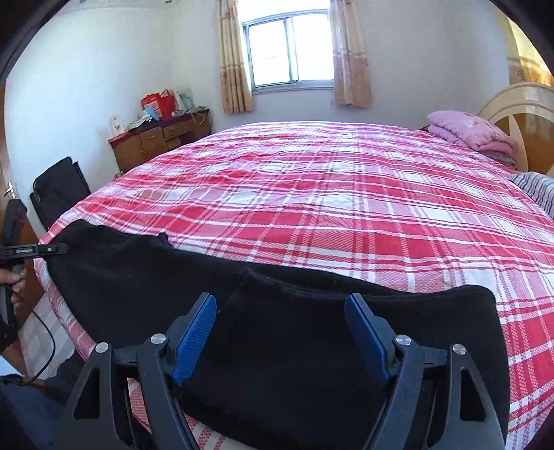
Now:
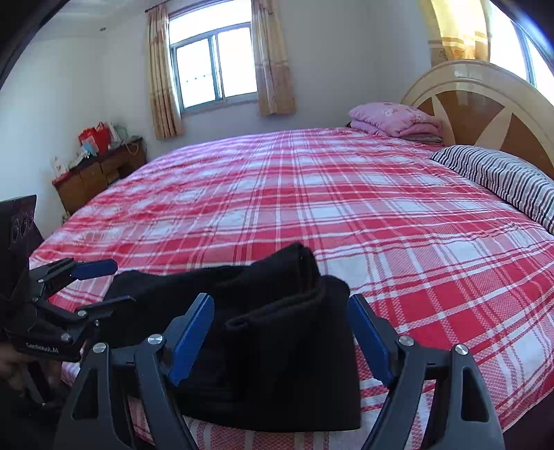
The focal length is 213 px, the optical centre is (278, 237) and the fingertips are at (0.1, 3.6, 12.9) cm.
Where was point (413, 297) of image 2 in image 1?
[532, 323]
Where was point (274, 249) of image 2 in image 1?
[400, 245]
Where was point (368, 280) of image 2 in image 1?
[499, 299]
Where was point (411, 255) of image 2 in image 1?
[525, 279]
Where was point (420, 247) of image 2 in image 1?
[530, 272]
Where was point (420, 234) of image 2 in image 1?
[527, 258]
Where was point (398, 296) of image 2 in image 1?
[522, 320]
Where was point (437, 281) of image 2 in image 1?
[545, 311]
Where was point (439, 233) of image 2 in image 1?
[538, 261]
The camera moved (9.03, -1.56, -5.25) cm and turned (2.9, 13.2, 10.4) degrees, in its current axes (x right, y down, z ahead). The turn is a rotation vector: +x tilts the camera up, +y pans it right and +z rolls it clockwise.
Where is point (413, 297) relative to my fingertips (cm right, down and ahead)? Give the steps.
Same point in image 1: (532, 323)
Lens distortion: too large to triangulate
Estimated depth ≈ 16.6 cm
Right of the camera ≈ 12.7 cm
Down from the camera ≈ 5.6 cm
From the fingertips = (right, down, depth) - fingertips = (12.7, 5.6, 16.6) - (0.1, 3.6, 12.9) = (12.6, 2.0, 3.7) cm
Would the fingertips close on that exact spot? no
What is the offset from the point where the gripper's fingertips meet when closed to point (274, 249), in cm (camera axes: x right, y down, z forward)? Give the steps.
Same point in image 1: (400, 245)
Lens distortion: too large to triangulate
Estimated depth ≈ 28.5 cm
Right of the camera = (x - centre x) · depth / focal length = (274 - 278) · 28.5 / 213 = -0.5 cm
Down from the camera = (y - centre y) · depth / focal length = (249 - 237) · 28.5 / 213 = 1.6 cm
From the fingertips = (right, down, depth) - fingertips = (-0.5, 1.6, 28.5) - (0.1, 3.6, 12.9) = (-0.6, -2.0, 15.6) cm
Would the fingertips close on that exact spot? no
